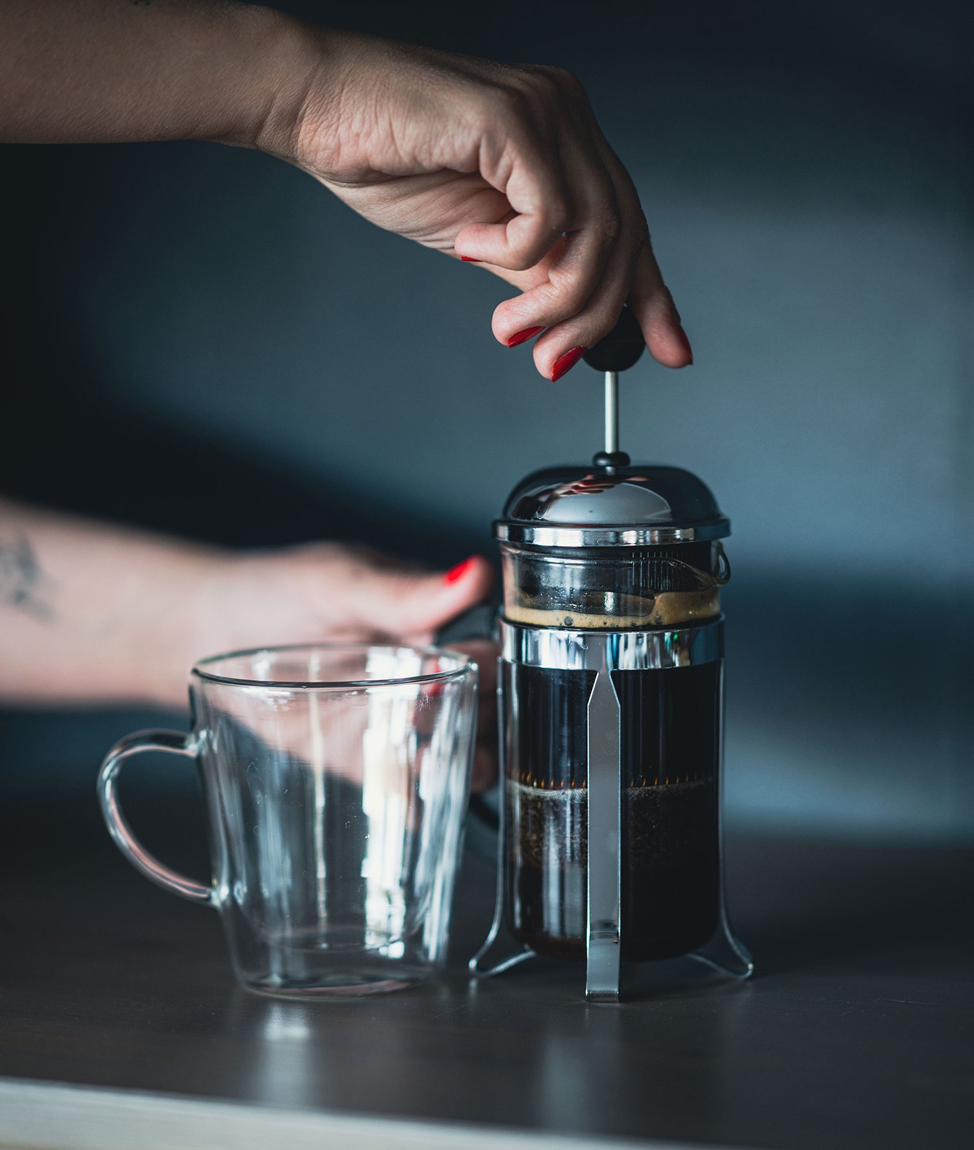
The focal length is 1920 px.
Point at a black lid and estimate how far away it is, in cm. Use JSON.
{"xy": [611, 507], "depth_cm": 59.7}
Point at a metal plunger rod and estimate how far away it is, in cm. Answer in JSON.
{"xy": [612, 412], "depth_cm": 63.4}
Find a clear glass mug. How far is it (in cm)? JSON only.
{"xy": [322, 810], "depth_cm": 62.0}
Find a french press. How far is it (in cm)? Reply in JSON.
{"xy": [613, 711], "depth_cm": 59.7}
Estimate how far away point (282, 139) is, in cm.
63.6
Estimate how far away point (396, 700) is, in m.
0.618
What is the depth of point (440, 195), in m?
0.662
